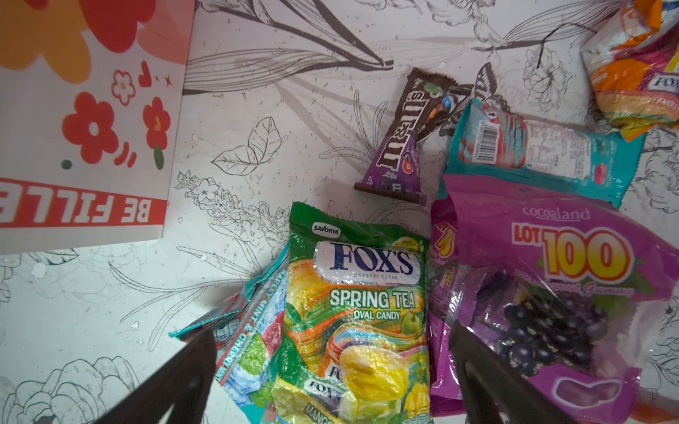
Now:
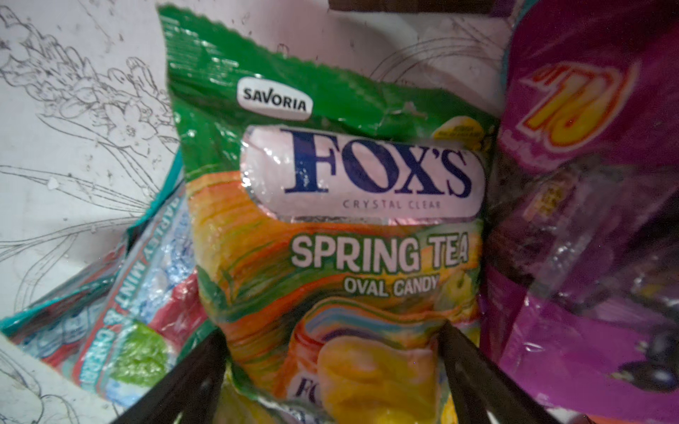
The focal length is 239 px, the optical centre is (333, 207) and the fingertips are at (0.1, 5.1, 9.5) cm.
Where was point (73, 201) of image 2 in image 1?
[211, 268]
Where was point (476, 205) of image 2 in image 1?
[416, 279]
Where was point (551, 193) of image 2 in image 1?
[448, 275]
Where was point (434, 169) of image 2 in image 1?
[393, 260]
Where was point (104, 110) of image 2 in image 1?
[241, 223]
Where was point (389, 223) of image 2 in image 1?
[373, 284]
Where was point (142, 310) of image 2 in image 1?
[261, 325]
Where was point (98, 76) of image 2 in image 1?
[244, 208]
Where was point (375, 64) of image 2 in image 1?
[373, 211]
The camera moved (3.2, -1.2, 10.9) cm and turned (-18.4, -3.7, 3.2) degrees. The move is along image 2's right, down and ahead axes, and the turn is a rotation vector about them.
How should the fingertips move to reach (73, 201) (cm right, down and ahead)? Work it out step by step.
Match in image 1: (211, 268)
Lens distortion: small
With the camera's turn undone = (211, 268) rotated by (18.4, 3.7, -3.2) degrees = (235, 195)
Disparity in x = 235 - 73 = 162 px
Pixels from centre = 235 - 333 = -98 px
Depth = (focal length · move right - pixels from centre · move ahead) / disparity = (239 · 3.2 - (-98) · 10.9) / 162 = (764.8 - (-1068.2)) / 162 = 1833 / 162 = 11.3 cm
Right of the camera = (x - centre x) · depth / focal length = (73 - 333) · 11.3 / 239 = -12.3 cm
Down from the camera = (y - centre y) · depth / focal length = (201 - 207) · 11.3 / 239 = -0.3 cm
Offset = (right, down, depth) - fingertips = (-12.3, -0.3, 11.3) - (0.1, 5.1, 9.5) = (-12.4, -5.4, 1.8) cm
Between the fingers? no
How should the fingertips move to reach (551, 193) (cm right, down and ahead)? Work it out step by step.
Match in image 1: (448, 275)
Lens distortion: small
With the camera's turn undone = (448, 275) rotated by (18.4, 3.7, -3.2) degrees = (465, 191)
Disparity in x = 465 - 551 = -86 px
Pixels from centre = 465 - 333 = 132 px
Depth = (focal length · move right - pixels from centre · move ahead) / disparity = (239 · 3.2 - 132 · 10.9) / (-86) = (764.8 - 1438.8) / (-86) = -674 / (-86) = 7.8 cm
Right of the camera = (x - centre x) · depth / focal length = (551 - 333) · 7.8 / 239 = 7.1 cm
Down from the camera = (y - centre y) · depth / focal length = (193 - 207) · 7.8 / 239 = -0.5 cm
Offset = (right, down, depth) - fingertips = (7.1, -0.5, 7.8) - (0.1, 5.1, 9.5) = (7.0, -5.6, -1.7) cm
Between the fingers? no
